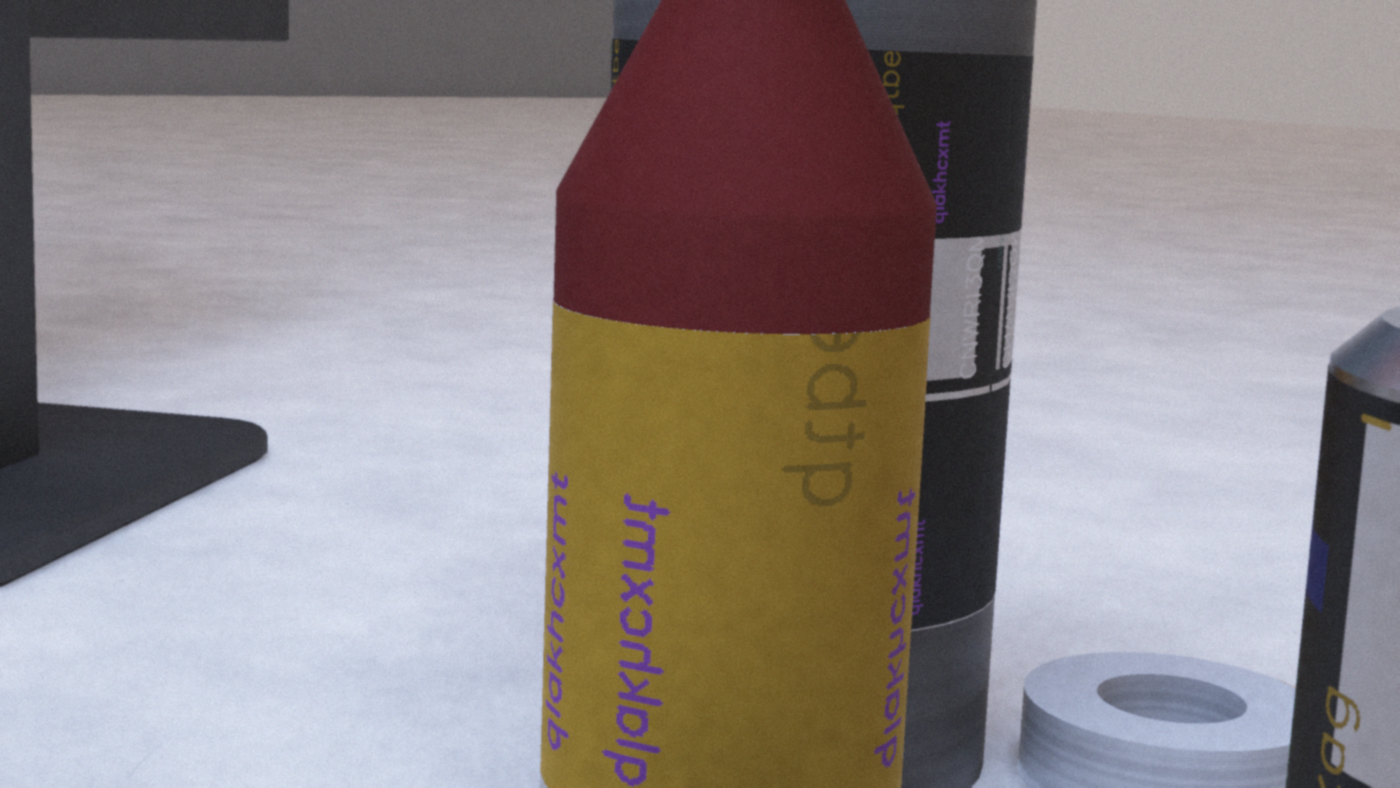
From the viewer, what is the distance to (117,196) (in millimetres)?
1678

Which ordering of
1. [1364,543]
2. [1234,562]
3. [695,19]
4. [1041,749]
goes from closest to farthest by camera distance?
[1364,543]
[695,19]
[1041,749]
[1234,562]

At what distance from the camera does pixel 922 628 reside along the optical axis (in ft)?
1.283

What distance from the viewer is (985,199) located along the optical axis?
382 mm

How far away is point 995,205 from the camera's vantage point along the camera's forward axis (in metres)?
0.385

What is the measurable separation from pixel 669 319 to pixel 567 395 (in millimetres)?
27

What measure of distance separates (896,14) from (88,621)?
0.274 metres

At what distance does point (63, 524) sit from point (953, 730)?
0.287m

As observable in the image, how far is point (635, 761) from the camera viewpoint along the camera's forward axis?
0.315 meters

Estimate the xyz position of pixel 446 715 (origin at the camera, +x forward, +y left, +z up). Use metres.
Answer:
(0.445, 0.058, -0.074)

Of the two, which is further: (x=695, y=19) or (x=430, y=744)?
(x=430, y=744)

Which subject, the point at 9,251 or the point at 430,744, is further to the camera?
the point at 9,251

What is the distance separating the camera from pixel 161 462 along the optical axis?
642mm

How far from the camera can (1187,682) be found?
434 mm

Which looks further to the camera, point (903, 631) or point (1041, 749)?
point (1041, 749)

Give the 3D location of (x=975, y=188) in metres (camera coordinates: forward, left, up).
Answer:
(0.379, -0.054, 0.040)

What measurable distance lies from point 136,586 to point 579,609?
0.257 metres

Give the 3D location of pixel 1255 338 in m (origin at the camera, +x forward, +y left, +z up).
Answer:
(1.103, -0.317, 0.032)

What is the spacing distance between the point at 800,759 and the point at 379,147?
2255 mm

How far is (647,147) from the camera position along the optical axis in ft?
0.997

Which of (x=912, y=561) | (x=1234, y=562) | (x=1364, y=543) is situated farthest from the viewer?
(x=1234, y=562)

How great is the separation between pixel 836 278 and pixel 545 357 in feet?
2.122

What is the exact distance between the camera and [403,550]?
1.916ft
